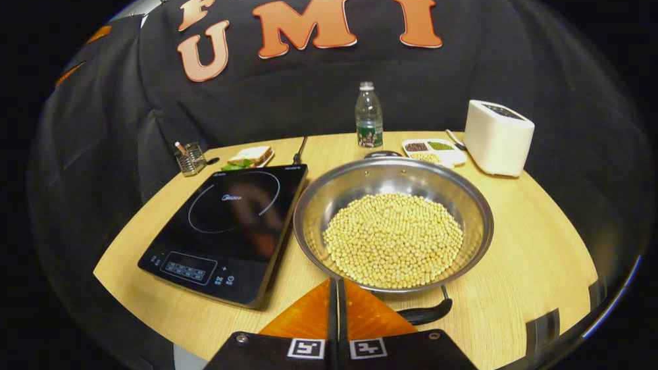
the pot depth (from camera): 274 mm
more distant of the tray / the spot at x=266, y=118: the spot at x=266, y=118
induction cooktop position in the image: x=225, y=226
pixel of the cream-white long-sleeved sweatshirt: not found
